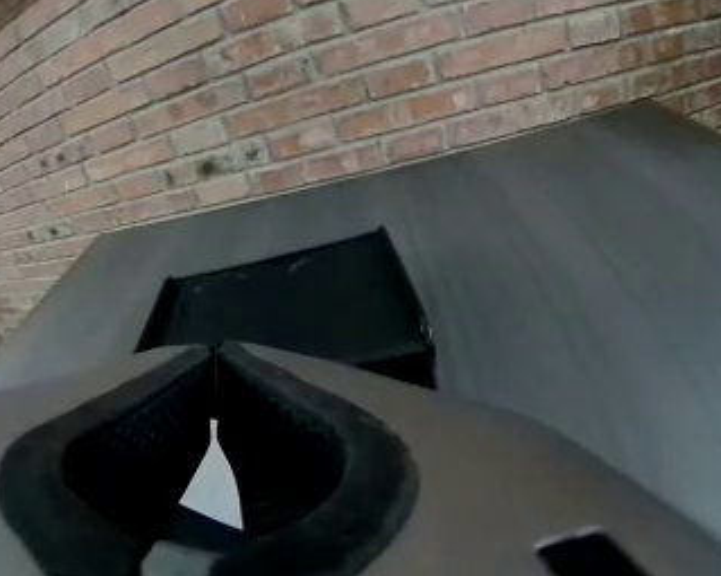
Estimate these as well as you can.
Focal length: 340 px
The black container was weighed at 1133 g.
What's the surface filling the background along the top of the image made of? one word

Brick

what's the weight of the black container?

The black container weighs 1133 g.

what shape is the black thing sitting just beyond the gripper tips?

It's roughly rectangular, with straight edges and defined corners.

Tell me the distance between the camera and point (290,71).

about 44.3 centimeters

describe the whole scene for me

A gripper with dark fingers is in the foreground, over a grey surface. A black rectangular container sits on that surface just past the fingertips, and a brick wall runs along the back. Part of a small dark object shows near the bottom right.

depth of the container seen at (292,290)

about 31.4 centimeters

Quick one: depth of point (229,5)?

about 36.0 centimeters

